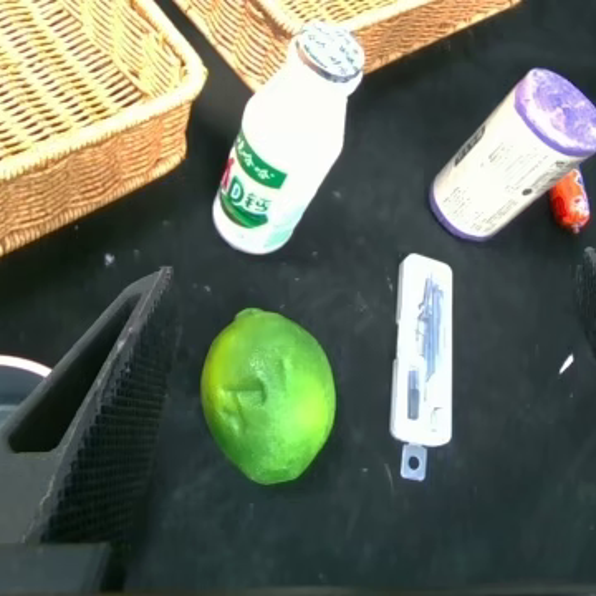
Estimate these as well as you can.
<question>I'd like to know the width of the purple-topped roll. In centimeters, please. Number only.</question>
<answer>6.0</answer>
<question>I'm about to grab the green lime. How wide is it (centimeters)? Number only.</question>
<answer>7.1</answer>
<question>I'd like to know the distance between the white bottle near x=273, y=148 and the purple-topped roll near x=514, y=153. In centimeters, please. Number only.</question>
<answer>16.5</answer>
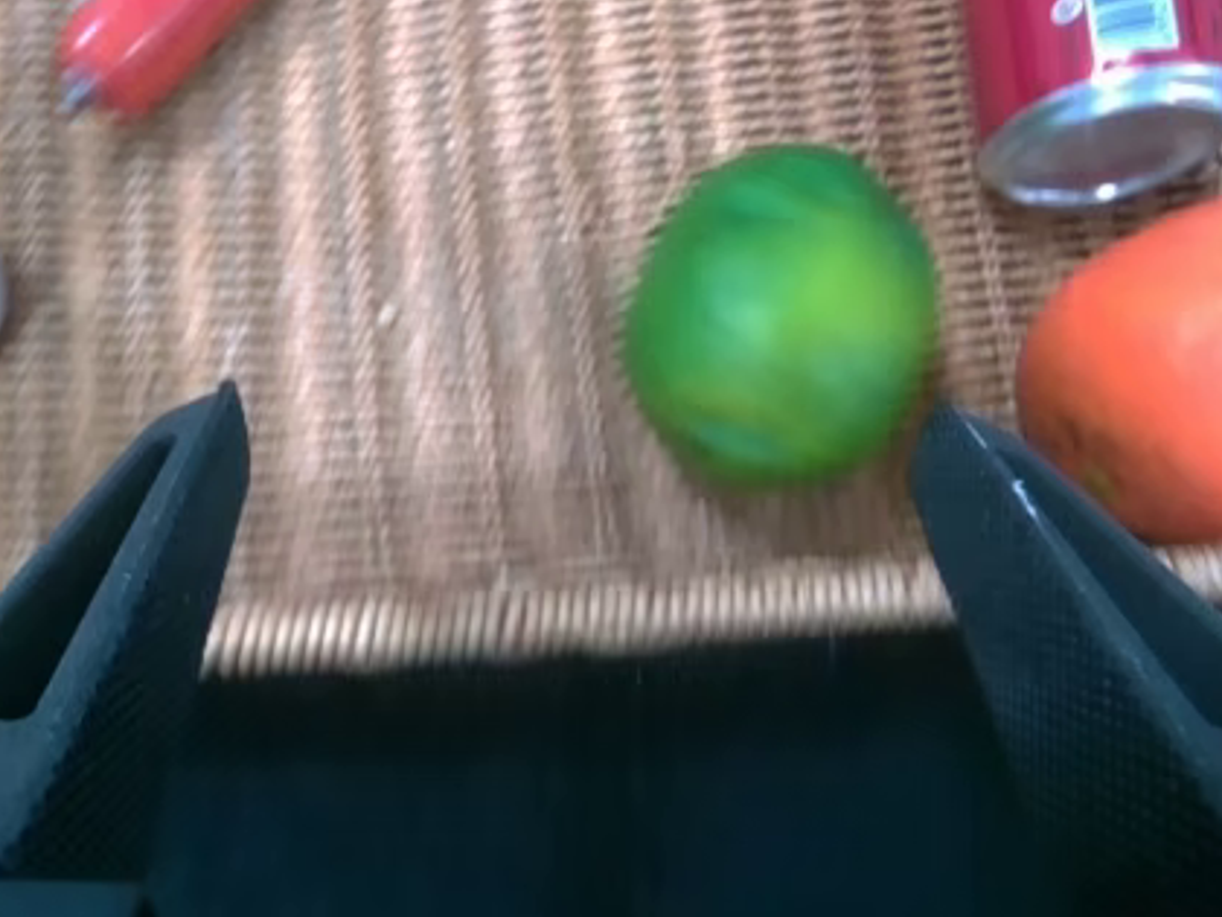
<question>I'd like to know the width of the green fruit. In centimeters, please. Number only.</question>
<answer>6.9</answer>
